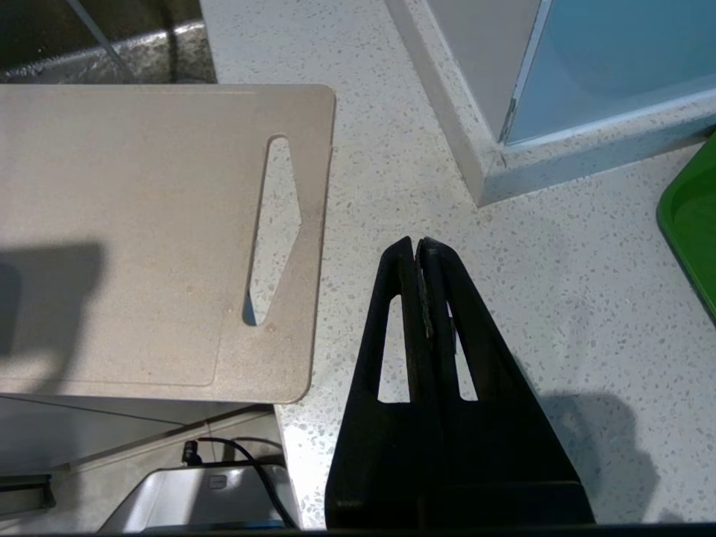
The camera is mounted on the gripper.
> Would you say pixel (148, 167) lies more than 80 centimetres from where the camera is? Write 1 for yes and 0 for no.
0
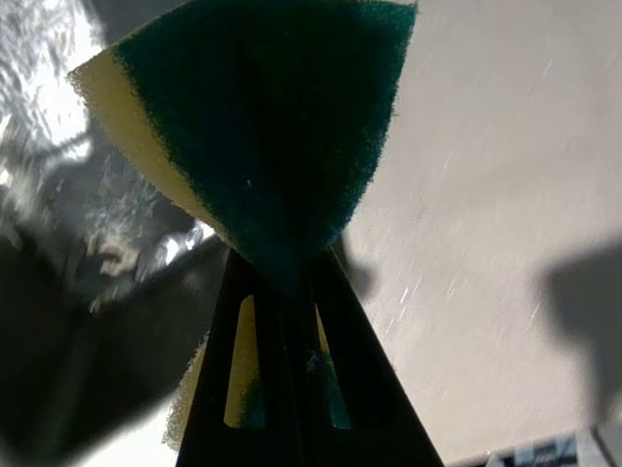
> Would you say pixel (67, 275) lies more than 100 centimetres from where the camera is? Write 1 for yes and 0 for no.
0
